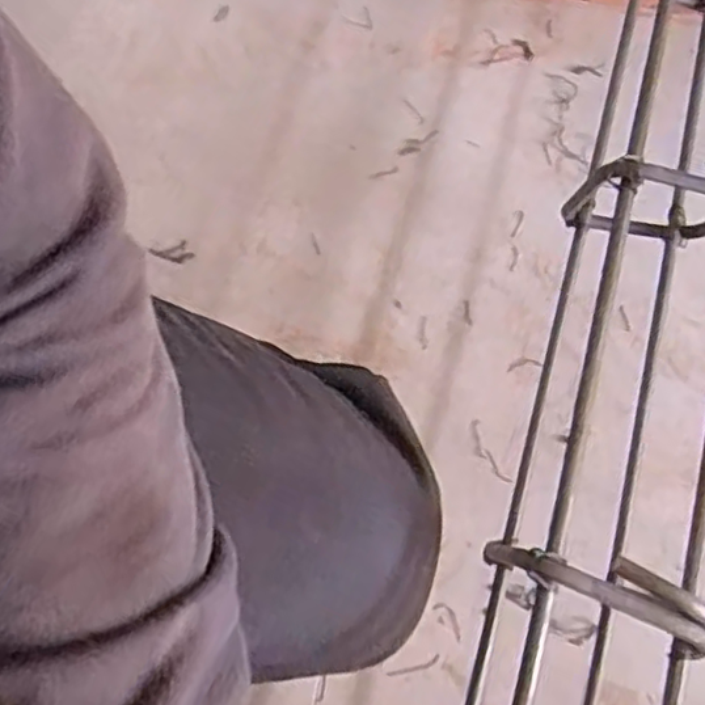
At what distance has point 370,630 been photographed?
35.8cm

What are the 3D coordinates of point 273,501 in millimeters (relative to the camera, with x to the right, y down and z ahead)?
(-32, 59, 334)

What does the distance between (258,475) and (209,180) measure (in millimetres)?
305

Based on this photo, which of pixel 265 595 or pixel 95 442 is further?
pixel 265 595

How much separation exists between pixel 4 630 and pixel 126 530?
0.042 meters

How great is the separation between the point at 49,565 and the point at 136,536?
25 mm

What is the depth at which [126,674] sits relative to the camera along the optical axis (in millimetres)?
248

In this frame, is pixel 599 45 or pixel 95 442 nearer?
pixel 95 442

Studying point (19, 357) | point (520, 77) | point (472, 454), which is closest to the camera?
point (19, 357)

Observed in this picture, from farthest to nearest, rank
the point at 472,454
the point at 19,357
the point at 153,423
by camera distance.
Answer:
the point at 472,454
the point at 153,423
the point at 19,357

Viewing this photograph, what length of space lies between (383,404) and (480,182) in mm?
256

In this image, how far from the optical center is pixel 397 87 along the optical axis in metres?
0.591

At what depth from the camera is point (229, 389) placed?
0.339 metres

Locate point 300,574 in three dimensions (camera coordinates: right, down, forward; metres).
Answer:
(-0.021, 0.089, 0.341)

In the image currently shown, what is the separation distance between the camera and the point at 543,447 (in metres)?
0.549

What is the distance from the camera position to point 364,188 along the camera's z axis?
0.583 m

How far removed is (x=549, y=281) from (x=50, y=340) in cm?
40.3

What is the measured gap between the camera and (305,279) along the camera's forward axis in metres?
0.567

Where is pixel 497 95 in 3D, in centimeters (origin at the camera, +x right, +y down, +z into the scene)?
(11.4, -20.3, 59.8)

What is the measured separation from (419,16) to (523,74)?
0.311 feet

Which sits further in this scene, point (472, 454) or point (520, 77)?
point (520, 77)

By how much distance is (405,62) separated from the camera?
59.4 centimetres

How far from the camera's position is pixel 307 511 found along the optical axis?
1.107 feet
